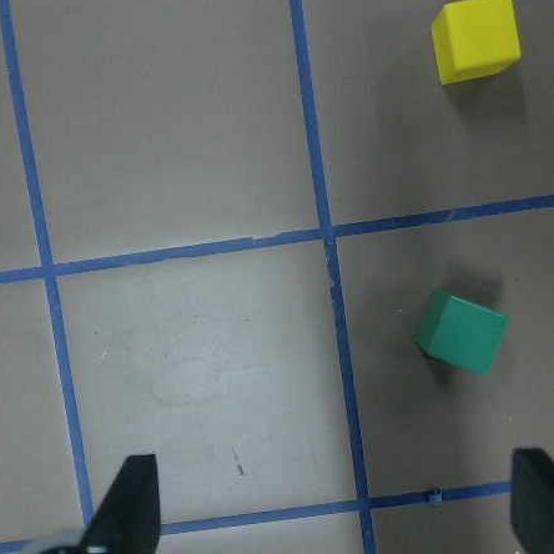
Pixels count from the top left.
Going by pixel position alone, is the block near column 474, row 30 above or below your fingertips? Above
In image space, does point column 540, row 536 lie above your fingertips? No
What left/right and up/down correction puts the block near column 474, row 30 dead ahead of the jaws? Right by 12.5 centimeters / up by 19.3 centimeters
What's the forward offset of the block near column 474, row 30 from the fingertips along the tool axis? Roughly 29.0 centimeters
